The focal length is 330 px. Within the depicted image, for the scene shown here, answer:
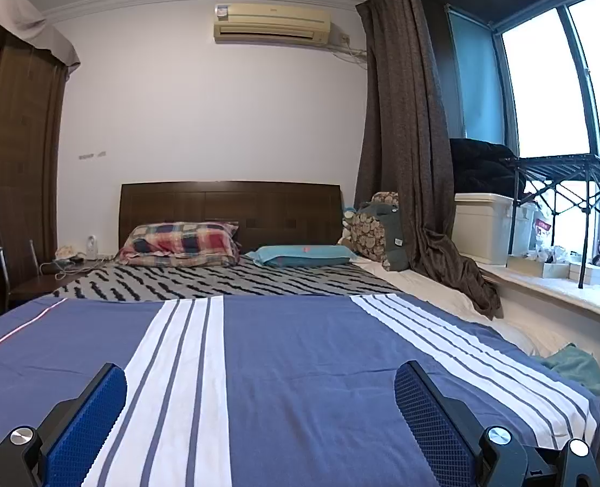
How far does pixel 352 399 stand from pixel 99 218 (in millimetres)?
2133

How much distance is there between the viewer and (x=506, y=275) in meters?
1.128

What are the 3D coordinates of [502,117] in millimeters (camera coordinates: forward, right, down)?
(1816, 1365, -860)

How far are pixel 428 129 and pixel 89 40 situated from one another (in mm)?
2441

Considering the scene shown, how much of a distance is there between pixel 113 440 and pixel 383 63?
7.573 feet

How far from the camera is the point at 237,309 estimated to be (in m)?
0.964

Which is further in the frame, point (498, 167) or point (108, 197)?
point (108, 197)

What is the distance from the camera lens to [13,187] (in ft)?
4.606

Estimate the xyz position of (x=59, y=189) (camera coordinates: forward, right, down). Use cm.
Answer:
(191.2, -169.1, -43.7)

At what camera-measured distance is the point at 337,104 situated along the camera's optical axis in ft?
7.347

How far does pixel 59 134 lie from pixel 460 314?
2657 millimetres

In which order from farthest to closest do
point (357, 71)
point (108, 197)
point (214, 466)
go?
1. point (357, 71)
2. point (108, 197)
3. point (214, 466)

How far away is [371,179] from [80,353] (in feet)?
6.683

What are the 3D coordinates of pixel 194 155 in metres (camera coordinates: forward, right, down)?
(2.089, -0.687, -0.601)

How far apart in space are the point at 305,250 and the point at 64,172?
1.782 meters

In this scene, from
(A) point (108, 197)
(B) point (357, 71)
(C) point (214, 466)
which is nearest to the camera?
(C) point (214, 466)

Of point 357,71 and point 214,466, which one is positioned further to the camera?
point 357,71

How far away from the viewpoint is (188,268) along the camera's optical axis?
1.649 m

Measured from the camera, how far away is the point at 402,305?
3.627 ft

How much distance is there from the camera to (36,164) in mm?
1653

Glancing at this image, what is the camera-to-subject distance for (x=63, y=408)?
6.8cm

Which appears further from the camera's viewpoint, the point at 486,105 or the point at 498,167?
the point at 486,105

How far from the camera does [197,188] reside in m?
2.064
